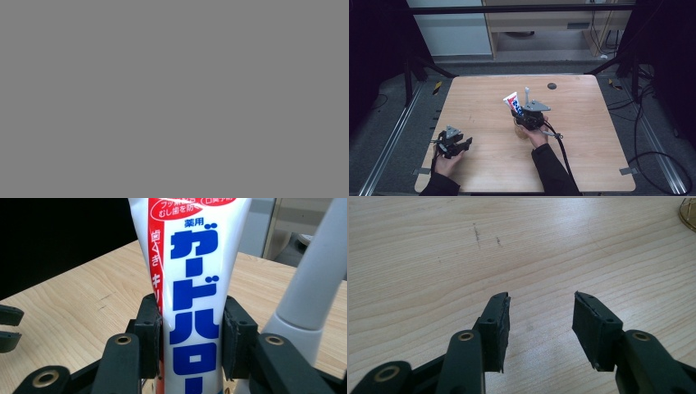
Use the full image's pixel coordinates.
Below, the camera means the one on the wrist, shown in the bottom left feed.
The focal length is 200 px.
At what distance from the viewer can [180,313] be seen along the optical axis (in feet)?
0.28

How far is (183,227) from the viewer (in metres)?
0.09

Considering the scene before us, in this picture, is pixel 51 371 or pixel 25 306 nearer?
pixel 51 371

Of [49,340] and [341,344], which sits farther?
[49,340]

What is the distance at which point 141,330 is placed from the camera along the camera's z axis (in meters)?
0.07

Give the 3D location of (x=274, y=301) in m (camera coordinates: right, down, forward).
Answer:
(0.155, 0.008, 0.304)

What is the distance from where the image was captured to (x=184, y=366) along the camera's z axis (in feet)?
0.28

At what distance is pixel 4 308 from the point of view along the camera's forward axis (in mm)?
231

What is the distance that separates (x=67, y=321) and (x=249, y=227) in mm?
1306

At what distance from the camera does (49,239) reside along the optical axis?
3.354 feet

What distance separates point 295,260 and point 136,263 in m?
1.50

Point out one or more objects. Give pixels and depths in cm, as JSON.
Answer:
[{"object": "tube", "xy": [191, 300], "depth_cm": 8.4}]

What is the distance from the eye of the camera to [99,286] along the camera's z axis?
0.36 meters

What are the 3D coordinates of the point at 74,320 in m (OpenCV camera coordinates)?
(-0.151, 0.037, 0.295)

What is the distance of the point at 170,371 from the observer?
0.281ft

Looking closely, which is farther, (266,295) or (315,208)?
(315,208)

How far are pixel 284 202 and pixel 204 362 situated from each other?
1335 millimetres

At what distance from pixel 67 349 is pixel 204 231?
0.812ft
